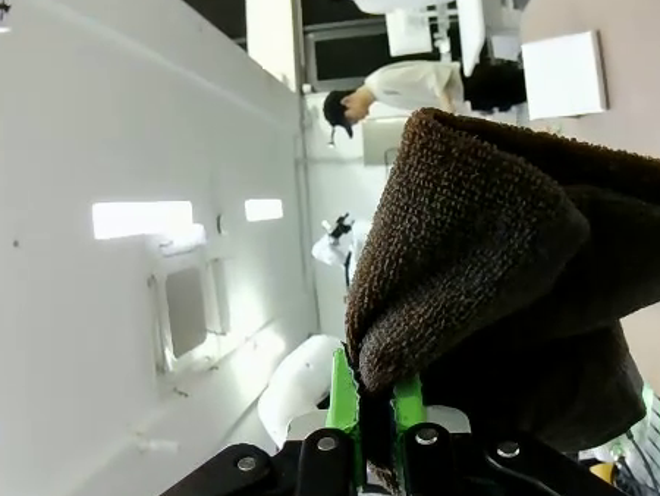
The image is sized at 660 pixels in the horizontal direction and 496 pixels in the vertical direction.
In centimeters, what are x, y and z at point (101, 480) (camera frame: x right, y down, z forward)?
(-108.5, 110.7, 222.6)

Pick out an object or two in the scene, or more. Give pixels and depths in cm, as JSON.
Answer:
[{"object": "dark brown cloth", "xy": [518, 256], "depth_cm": 10.8}]

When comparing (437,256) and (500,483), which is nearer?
(500,483)

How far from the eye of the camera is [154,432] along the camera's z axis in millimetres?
2720

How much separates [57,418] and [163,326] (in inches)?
38.12

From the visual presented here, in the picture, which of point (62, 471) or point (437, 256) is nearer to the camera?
point (437, 256)

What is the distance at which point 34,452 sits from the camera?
184.3 cm

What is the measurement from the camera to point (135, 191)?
274.1 cm

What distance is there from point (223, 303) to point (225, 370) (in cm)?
47.0

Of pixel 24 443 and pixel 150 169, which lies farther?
pixel 150 169

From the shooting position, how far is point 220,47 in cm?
375.3

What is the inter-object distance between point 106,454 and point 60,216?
113.6 centimetres

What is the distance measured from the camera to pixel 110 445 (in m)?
2.34

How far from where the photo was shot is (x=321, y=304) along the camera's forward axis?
18.880ft

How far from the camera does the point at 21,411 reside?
181.7 cm

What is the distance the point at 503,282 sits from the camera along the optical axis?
0.362 feet

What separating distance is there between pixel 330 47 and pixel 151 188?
10.893 feet

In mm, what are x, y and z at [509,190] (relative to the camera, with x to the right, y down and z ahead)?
(37, -12, 106)
